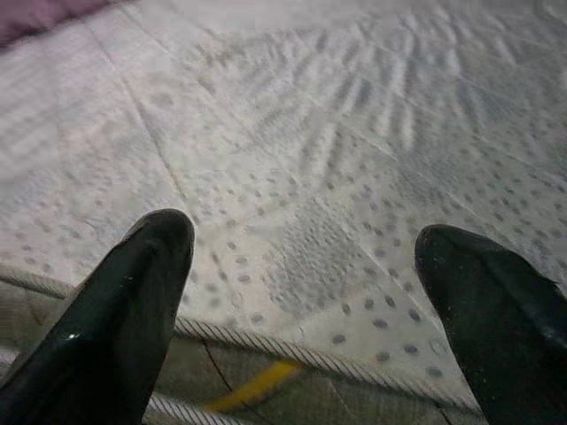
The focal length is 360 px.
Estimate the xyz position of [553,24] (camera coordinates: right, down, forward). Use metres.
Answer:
(0.458, -0.321, 0.620)

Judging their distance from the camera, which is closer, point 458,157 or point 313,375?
point 313,375

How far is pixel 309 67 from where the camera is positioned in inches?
21.25

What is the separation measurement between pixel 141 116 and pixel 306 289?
338mm

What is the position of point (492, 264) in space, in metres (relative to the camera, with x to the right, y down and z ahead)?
(0.041, 0.011, 0.072)

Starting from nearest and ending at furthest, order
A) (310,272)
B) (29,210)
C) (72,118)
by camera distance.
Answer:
(310,272)
(29,210)
(72,118)

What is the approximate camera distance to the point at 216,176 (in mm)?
355

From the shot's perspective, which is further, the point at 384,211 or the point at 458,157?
the point at 458,157

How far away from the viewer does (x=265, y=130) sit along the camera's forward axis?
0.413m

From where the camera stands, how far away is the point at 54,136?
438 millimetres

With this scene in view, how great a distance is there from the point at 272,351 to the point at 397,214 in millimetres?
151

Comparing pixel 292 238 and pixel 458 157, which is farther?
pixel 458 157

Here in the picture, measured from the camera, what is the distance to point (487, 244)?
3.14 inches

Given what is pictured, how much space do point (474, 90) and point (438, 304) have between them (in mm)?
455

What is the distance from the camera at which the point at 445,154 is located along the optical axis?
0.358 metres

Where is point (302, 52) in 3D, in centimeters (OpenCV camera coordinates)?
(2.7, -25.9, 58.8)

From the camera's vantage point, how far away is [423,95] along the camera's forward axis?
454 mm

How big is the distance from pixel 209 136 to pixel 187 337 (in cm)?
24.3

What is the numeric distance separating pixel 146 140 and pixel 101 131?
0.230 ft

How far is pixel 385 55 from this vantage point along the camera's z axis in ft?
1.830

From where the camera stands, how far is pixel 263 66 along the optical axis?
555 millimetres

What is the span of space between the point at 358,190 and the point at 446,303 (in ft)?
0.802

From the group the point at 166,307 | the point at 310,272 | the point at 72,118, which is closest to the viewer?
the point at 166,307
